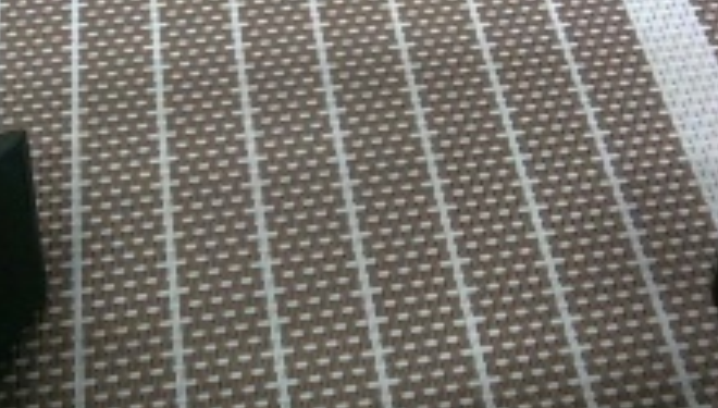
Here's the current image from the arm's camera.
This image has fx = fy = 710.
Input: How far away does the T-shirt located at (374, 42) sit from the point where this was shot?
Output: I don't see the T-shirt anywhere in the frame.
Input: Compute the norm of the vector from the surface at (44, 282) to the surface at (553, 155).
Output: 7.4 cm
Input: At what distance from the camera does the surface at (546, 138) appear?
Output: 10.8 cm
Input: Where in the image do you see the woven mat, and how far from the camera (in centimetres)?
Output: (357, 155), 10.4 cm
